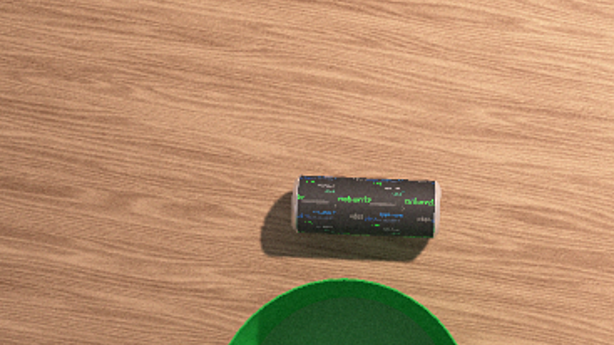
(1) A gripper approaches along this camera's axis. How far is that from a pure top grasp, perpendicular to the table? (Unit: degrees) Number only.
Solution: 9
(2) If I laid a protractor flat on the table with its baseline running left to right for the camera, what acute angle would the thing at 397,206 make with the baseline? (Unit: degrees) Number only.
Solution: 3
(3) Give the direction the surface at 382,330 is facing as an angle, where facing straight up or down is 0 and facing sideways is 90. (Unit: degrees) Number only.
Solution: 0
